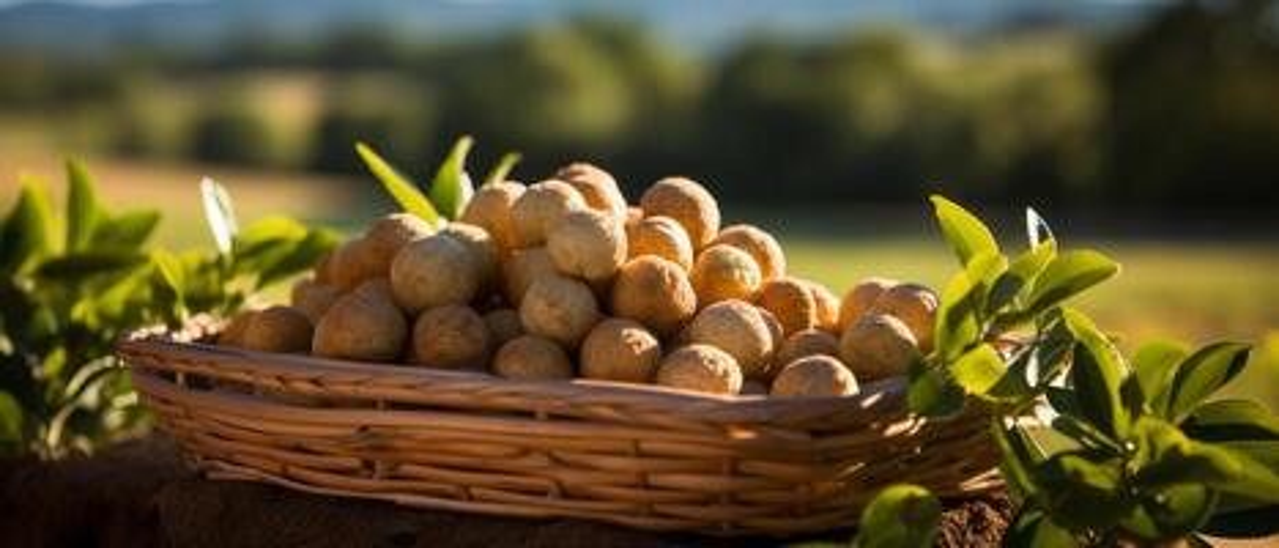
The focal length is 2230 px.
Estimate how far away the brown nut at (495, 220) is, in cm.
99.7
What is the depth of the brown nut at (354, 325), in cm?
92.1
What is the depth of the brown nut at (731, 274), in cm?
94.7
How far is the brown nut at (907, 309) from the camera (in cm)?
93.7
